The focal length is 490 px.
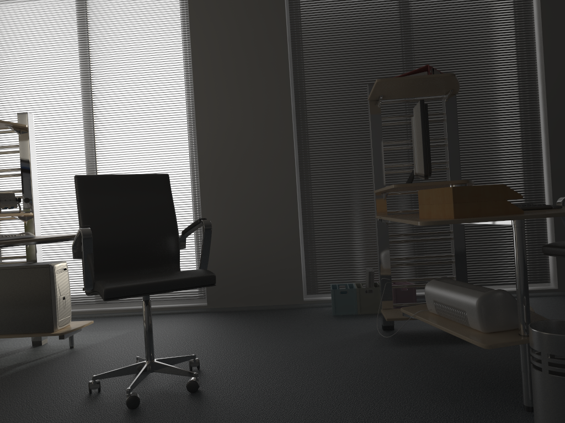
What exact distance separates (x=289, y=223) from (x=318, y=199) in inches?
12.1

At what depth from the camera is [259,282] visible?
402 centimetres

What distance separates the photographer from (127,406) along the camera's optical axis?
2060mm

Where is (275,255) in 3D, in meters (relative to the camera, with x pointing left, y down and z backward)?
(0.06, 0.36, -4.01)

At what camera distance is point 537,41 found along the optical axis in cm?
393

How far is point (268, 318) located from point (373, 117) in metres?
1.65

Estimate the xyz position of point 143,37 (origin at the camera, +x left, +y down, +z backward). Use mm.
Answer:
(1182, -1482, -4167)

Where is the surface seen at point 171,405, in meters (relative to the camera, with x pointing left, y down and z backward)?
(0.47, 0.83, -2.09)

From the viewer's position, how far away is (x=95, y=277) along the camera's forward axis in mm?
2413

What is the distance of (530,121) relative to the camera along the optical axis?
154 inches

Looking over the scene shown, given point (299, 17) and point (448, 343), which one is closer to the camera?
point (448, 343)

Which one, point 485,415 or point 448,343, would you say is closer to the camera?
point 485,415

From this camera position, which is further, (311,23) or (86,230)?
(311,23)

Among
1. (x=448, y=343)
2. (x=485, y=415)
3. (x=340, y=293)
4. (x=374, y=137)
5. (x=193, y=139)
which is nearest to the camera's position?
(x=485, y=415)

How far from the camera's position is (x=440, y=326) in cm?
204

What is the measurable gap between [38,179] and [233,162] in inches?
70.7

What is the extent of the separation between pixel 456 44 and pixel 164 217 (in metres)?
2.80

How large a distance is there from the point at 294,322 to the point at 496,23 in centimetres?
286

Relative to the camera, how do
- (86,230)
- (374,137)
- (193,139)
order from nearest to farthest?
(86,230), (374,137), (193,139)

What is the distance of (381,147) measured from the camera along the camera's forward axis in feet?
10.1

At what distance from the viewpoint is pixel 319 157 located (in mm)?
4042

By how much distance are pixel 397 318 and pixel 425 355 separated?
0.32m

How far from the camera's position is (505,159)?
3934 millimetres
